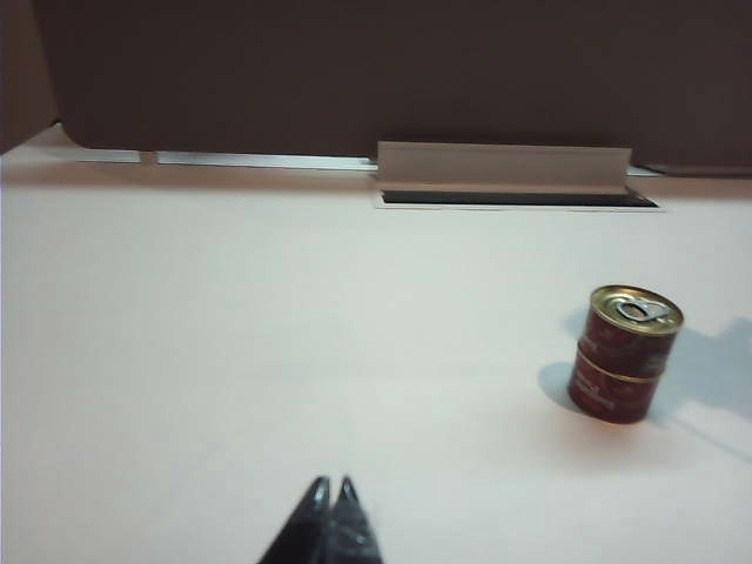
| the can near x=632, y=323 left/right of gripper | right |
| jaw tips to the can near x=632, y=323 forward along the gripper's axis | 0.21 m |
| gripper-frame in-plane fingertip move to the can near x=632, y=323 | right 0.16 m / down 0.10 m |
